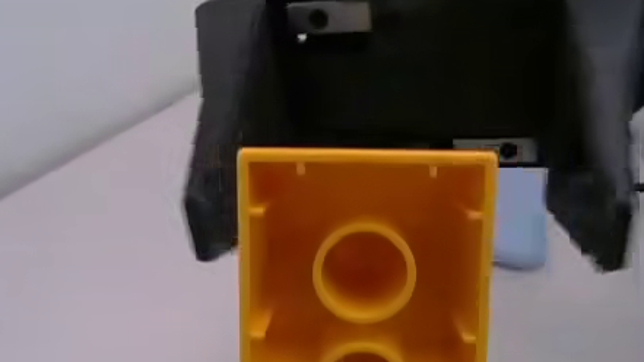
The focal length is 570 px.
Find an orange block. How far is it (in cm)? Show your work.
Pixel: (367, 243)
Edges: (241, 345), (485, 345)
Size in pixels = 485 − 241 = 244 px
True size ≈ 3.4 cm
Distance = focal length × true size ÷ size in pixels = 570 × 3.4 ÷ 244 = 7.9 cm
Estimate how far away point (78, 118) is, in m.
0.662
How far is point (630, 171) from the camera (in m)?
0.100
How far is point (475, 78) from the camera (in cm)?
17.1
